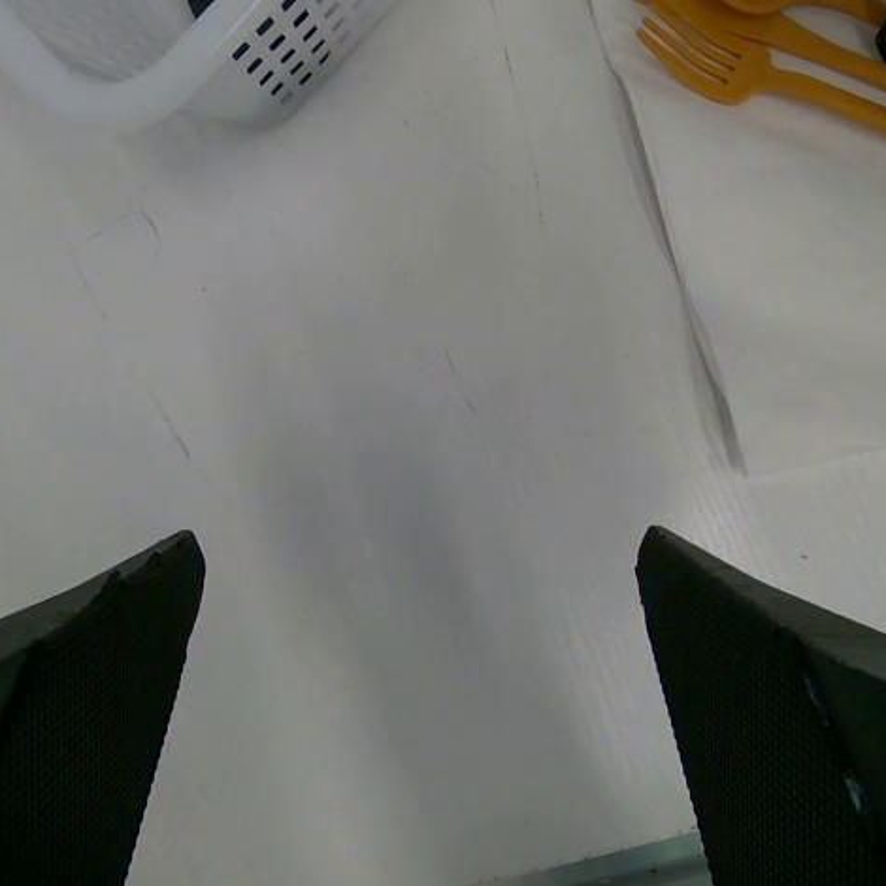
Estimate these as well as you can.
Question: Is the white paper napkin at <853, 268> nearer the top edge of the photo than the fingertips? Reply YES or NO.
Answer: YES

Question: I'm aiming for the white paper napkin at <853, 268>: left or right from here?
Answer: Right

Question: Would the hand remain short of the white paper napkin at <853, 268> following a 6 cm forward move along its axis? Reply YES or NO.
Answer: YES

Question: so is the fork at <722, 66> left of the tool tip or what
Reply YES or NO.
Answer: NO

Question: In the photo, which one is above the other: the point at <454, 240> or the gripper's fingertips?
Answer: The point at <454, 240>

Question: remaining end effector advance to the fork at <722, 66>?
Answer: 0.189 m

